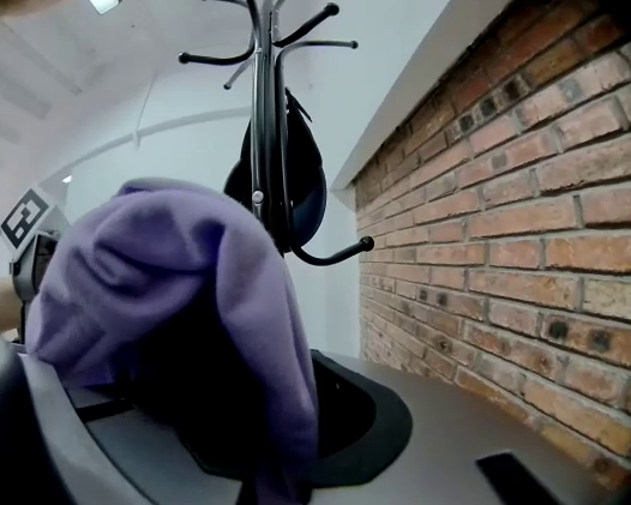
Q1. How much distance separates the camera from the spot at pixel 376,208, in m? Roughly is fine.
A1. 0.79 meters

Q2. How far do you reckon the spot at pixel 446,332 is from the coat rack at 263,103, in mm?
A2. 599 millimeters

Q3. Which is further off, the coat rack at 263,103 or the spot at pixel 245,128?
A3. The spot at pixel 245,128

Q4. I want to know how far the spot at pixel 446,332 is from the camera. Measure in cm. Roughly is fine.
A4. 40 centimeters

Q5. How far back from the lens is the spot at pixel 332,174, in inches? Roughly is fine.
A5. 34 inches

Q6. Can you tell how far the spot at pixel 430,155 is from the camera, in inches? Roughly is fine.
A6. 17 inches

